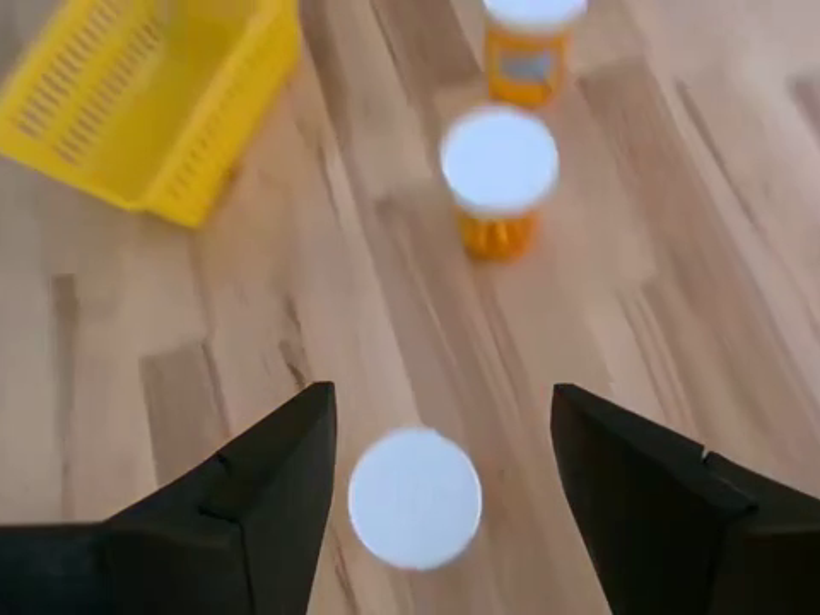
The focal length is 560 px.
Suppose a haze effect is added that grows stronger toward the bottom of the picture; which of the pill bottle at pixel 528,28 or the white cap at pixel 414,489 looks hazier? Format: JSON

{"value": "the white cap"}

Compared with the spot now at the image centre, does the basket at pixel 125,111 slip out of the picture earlier or later when the camera turns right? Format: JSON

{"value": "earlier"}

Which direction, right or left, would a camera pan that heads toward the basket at pixel 125,111? Format: JSON

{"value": "left"}

